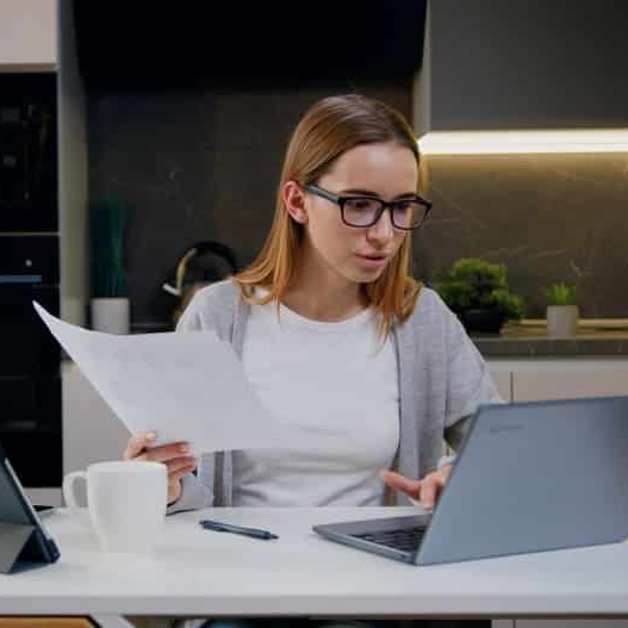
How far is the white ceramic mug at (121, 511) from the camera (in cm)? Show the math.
Opposite edges: (63, 497), (167, 497)
Physical size across the view ≈ 11.8 cm
Apparent size = 167 - 63 = 104 px
Focal length ≈ 1210 px
Depth = focal length * physical size / apparent size = 1210 * 11.8 / 104 = 137.3 cm
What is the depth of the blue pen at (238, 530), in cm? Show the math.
Opposite edges: (199, 523), (278, 537)
Physical size across the view ≈ 9.8 cm
Apparent size = sqrt((278 - 199)^2 + (537 - 523)^2) = 80 px
Depth = focal length * physical size / apparent size = 1210 * 9.8 / 80 = 148.2 cm
